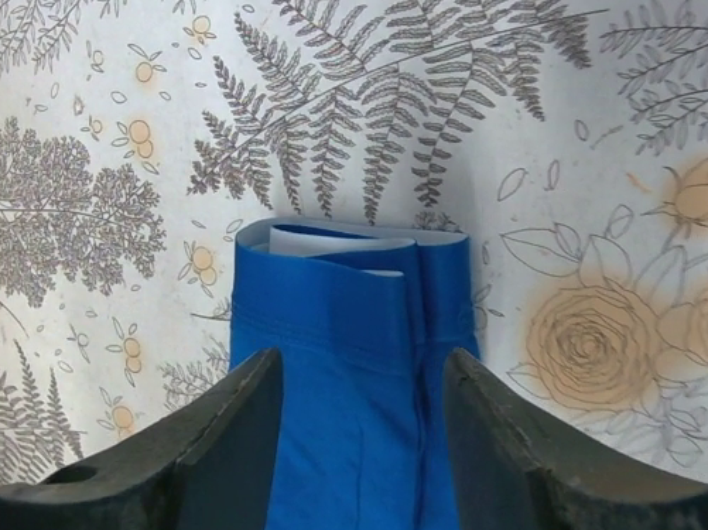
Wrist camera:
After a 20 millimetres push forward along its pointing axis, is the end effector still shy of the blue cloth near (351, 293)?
yes
